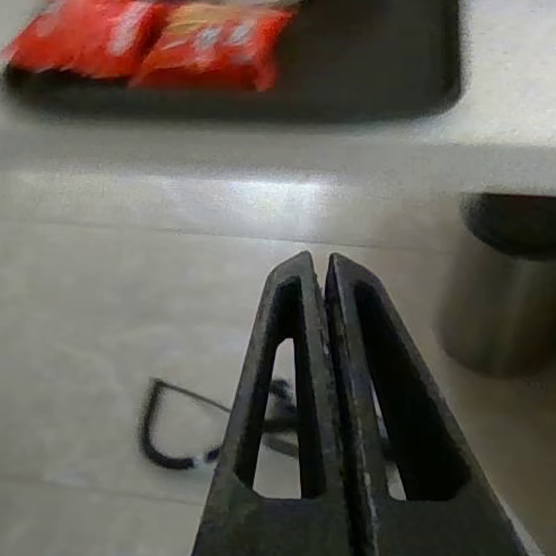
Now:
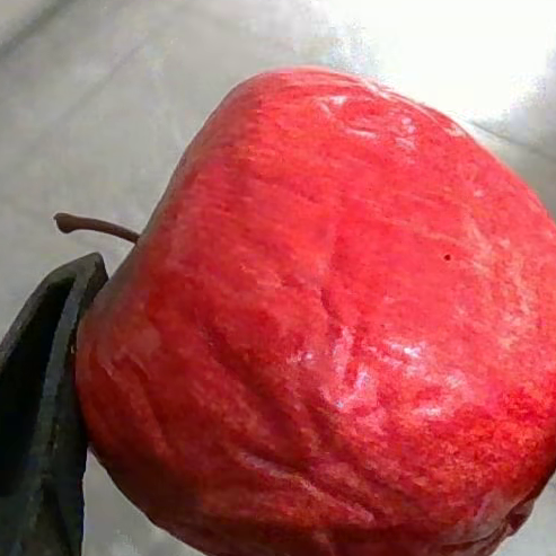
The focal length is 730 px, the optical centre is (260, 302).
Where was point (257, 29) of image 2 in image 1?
[99, 217]
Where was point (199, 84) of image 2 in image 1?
[63, 286]
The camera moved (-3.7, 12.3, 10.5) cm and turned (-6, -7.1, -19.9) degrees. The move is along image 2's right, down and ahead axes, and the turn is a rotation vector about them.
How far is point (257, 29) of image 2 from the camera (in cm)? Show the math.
In image 1: (99, 217)
Lens distortion: small
Corrected for the turn = (99, 217) rotated by (6, 7.1, 19.9) degrees = (239, 107)
Parallax in y = 107 − 29 = 78 px
Pixels from centre = 107 − 302 = -195 px
Depth = (focal length × move down − pixels from centre × move ahead) / parallax = (730 × 12.3 − (-195) × 10.5) / 78 = (8979 − (-2047.5)) / 78 = 11026.5 / 78 = 141.4 cm
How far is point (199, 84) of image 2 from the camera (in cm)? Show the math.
In image 1: (63, 286)
Lens distortion: small
Corrected for the turn = (63, 286) rotated by (6, 7.1, 19.9) degrees = (184, 162)
Parallax in y = 162 − 84 = 78 px
Pixels from centre = 162 − 302 = -140 px
Depth = (focal length × move down − pixels from centre × move ahead) / parallax = (730 × 12.3 − (-140) × 10.5) / 78 = (8979 − (-1470)) / 78 = 10449 / 78 = 134.0 cm
